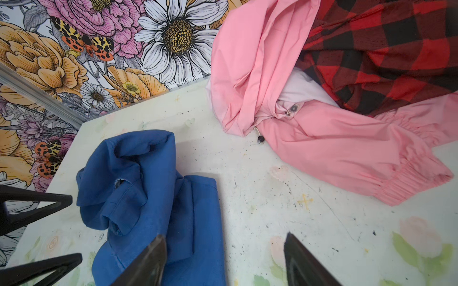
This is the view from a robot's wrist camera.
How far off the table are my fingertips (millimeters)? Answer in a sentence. The tool tip's height over the table is 219 mm.
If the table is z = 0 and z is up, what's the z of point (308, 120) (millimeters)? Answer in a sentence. Point (308, 120) is 23 mm above the table.
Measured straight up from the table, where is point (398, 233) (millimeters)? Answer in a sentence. Measured up from the table, point (398, 233) is at 0 mm.
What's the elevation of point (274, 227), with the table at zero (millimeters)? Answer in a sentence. Measured up from the table, point (274, 227) is at 0 mm.
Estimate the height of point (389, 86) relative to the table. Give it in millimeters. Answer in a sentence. Relative to the table, the height of point (389, 86) is 51 mm.
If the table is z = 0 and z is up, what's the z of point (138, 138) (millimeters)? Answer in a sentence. Relative to the table, the height of point (138, 138) is 144 mm.
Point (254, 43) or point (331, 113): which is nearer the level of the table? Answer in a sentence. Of point (254, 43) and point (331, 113), point (331, 113) is lower.
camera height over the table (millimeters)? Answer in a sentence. The camera is 319 mm above the table.
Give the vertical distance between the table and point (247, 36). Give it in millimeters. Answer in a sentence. Point (247, 36) is 168 mm above the table.
